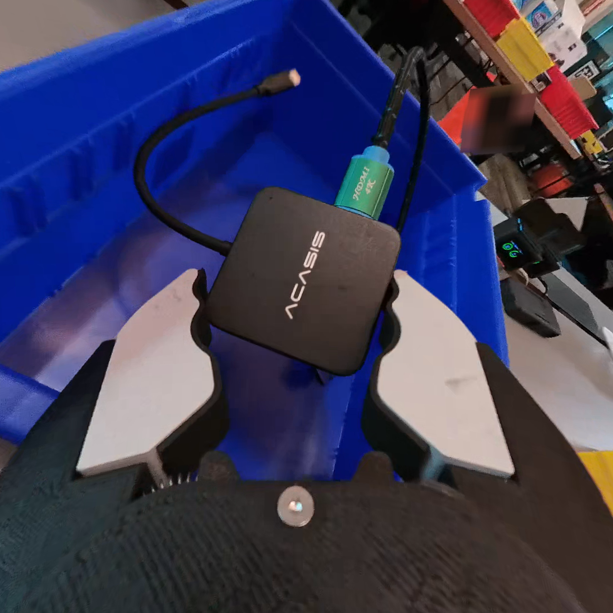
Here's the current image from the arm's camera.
Say the depth of the blue bin located at (45, 159).
Answer: around 0.090 m
How far away from the viewer does the switch located at (304, 280) sit?
Answer: around 0.110 m
In this picture, how far from the camera is the spot at (596, 248)?
Answer: around 2.620 m
How far from the camera would you say the spot at (497, 402) is?
Answer: around 0.074 m
the spot at (13, 124) vs the spot at (228, 44), which is further away
Answer: the spot at (228, 44)
Depth comparison between the spot at (34, 353) and the spot at (431, 350): which is farther?
Answer: the spot at (34, 353)
